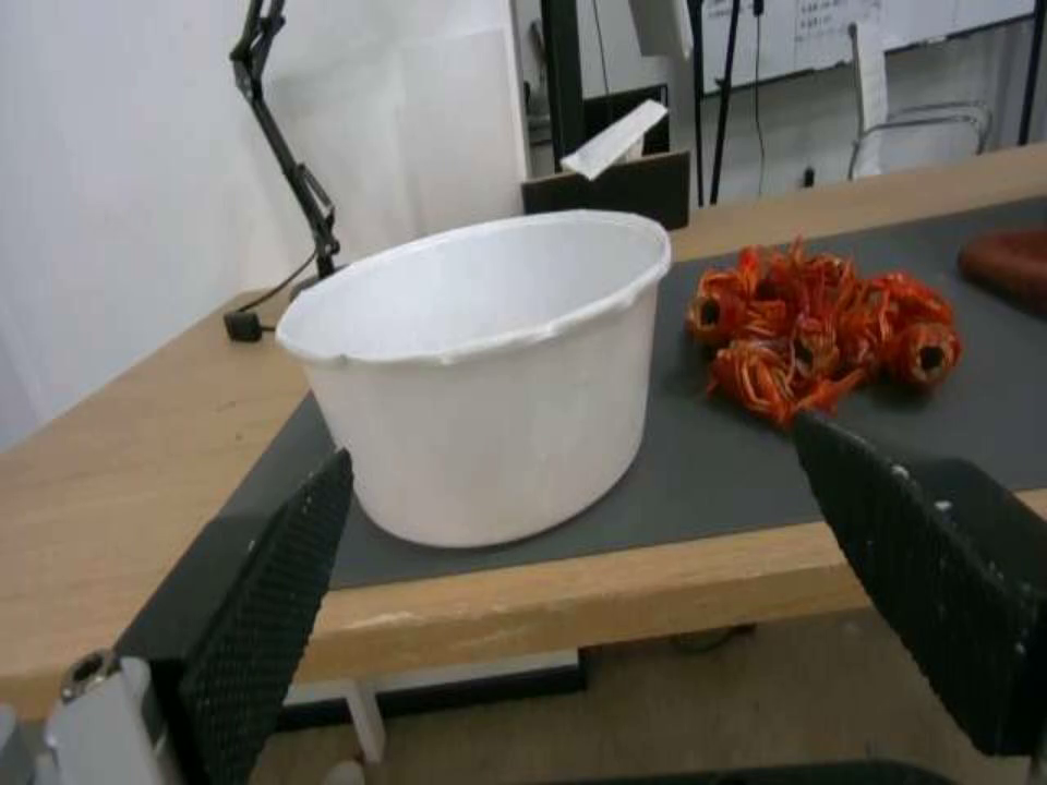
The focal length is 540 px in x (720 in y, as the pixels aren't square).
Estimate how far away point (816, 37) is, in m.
2.574
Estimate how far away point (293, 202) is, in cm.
85.1
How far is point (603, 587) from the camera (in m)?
0.244
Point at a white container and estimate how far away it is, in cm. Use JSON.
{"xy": [478, 355], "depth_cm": 22.3}
